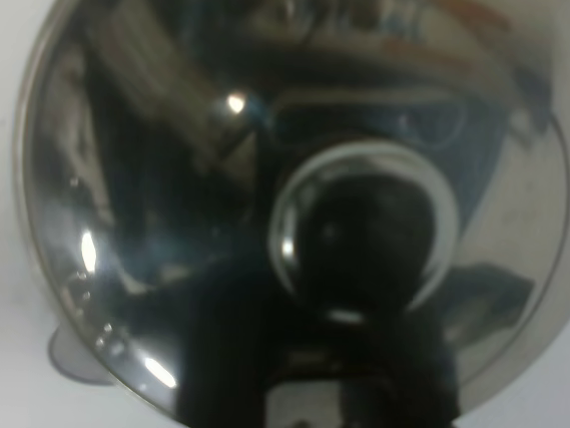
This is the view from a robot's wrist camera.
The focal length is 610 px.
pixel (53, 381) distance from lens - 31.9 cm.
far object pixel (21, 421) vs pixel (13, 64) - Pixel (21, 421).
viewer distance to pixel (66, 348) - 30.0 cm.
